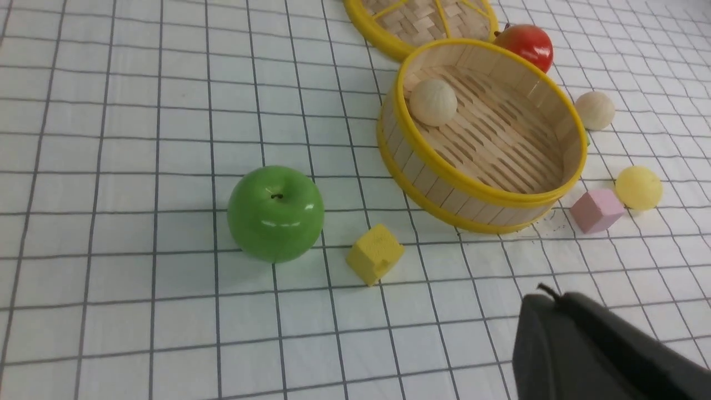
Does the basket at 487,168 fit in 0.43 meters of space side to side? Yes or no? Yes.
